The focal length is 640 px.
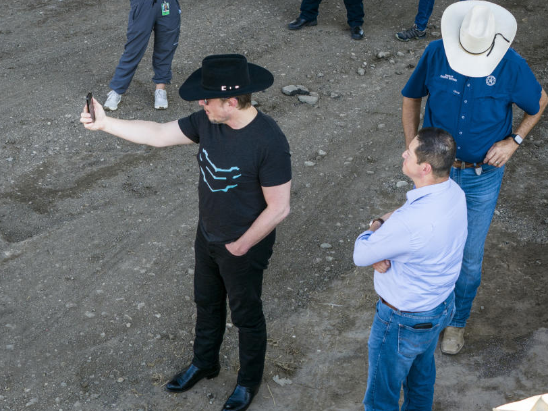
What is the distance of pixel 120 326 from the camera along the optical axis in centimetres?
497

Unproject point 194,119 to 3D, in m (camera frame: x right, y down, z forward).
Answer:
(-0.47, -0.51, 3.78)

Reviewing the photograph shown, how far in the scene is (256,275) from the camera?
13.1 ft

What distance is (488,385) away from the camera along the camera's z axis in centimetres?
457

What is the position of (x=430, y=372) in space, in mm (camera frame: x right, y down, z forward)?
(926, 988, 3778)

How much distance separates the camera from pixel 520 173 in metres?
6.80

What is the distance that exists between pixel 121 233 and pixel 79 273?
24.1 inches

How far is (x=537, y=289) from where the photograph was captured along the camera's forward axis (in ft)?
17.5

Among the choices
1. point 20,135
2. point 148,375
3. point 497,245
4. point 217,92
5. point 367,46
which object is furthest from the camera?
point 367,46

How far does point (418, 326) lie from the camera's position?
3458 millimetres

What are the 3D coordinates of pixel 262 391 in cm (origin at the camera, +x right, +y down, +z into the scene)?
(-8, 132, 452)

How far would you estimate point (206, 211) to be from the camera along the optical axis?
384cm

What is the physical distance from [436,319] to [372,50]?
634cm

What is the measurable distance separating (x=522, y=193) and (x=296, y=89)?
303 centimetres

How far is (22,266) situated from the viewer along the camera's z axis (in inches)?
214

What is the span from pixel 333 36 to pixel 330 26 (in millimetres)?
409

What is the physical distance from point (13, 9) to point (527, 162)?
25.0 ft

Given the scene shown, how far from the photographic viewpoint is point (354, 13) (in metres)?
9.40

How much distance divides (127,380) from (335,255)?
84.7 inches

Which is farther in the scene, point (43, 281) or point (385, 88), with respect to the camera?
point (385, 88)

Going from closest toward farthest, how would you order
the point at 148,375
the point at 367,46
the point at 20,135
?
the point at 148,375 < the point at 20,135 < the point at 367,46

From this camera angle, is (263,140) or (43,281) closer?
(263,140)

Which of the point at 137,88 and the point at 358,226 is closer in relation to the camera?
the point at 358,226
